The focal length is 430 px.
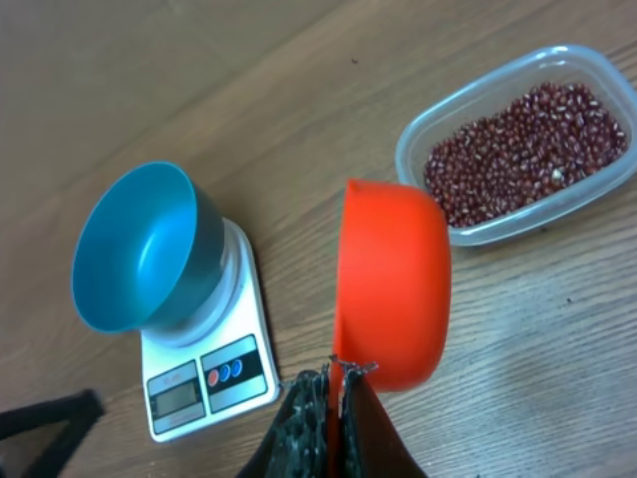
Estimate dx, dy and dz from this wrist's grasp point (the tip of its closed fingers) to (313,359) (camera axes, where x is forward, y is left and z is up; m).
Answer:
(0.294, 0.009, -0.074)

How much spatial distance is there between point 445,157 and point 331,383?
0.288 m

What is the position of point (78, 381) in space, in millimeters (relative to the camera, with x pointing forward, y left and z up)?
(539, 290, -174)

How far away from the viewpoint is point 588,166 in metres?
0.279

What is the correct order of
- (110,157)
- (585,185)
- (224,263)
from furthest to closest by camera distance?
1. (110,157)
2. (224,263)
3. (585,185)

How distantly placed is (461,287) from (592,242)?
101 mm

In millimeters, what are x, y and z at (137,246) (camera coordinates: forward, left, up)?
(482, 197, -8)

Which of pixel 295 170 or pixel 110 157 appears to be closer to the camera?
pixel 295 170

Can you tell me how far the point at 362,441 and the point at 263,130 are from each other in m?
0.494

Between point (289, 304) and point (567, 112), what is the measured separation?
286 millimetres

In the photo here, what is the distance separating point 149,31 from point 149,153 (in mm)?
170

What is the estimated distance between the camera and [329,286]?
0.406 m

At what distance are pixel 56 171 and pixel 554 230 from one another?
0.705 m

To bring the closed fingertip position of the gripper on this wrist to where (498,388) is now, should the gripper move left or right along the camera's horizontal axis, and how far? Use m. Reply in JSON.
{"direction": "right", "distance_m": 0.125}

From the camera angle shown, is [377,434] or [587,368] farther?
[587,368]

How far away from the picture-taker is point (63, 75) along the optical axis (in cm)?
55.7

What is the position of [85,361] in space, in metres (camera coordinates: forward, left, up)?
(0.546, 0.286, -0.151)

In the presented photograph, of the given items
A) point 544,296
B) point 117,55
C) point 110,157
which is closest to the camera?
point 544,296

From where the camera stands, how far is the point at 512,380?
302 millimetres

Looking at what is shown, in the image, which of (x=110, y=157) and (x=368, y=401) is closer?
(x=368, y=401)

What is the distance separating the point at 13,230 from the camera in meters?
0.755

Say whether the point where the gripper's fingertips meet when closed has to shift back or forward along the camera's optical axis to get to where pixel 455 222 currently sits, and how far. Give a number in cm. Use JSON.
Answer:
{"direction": "forward", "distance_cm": 22.4}

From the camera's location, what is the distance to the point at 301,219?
450 millimetres

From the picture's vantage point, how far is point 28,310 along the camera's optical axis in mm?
648

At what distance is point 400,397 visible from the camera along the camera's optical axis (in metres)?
0.339

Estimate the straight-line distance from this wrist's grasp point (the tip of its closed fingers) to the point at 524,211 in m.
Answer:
0.221

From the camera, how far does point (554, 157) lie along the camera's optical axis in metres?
0.297
